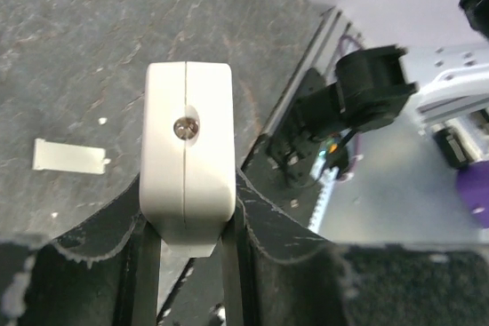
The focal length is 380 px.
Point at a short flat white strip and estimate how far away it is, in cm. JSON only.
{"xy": [70, 156], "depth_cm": 33.7}
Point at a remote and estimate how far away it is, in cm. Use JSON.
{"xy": [188, 139], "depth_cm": 8.0}
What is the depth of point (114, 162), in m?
0.36
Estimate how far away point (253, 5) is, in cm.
58.3
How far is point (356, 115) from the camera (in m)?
0.45
